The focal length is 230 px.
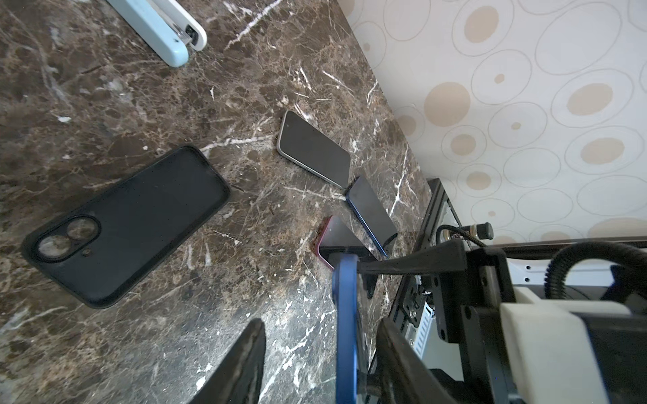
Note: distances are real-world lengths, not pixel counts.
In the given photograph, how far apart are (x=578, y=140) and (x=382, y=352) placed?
0.693 meters

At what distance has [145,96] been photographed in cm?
23.3

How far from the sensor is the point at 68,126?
192 mm

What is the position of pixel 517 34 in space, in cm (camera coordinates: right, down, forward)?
(38.8, -30.9, 44.6)

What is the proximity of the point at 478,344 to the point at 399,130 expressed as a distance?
0.515 meters

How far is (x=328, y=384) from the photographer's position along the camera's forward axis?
12.18 inches

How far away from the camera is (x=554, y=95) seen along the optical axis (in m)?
0.465

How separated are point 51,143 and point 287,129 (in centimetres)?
23.1

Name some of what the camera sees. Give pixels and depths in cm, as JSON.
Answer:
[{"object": "black case", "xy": [133, 224], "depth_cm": 20.8}]

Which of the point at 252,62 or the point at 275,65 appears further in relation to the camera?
the point at 275,65

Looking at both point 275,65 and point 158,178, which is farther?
point 275,65

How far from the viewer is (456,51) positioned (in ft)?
1.660

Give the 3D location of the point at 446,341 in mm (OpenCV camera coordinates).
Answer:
(103, 106, 184)

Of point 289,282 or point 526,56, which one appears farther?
point 526,56

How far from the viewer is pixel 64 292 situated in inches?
6.87

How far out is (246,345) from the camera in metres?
0.074

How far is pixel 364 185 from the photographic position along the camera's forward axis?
433 mm

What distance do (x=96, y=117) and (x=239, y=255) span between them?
0.179 metres
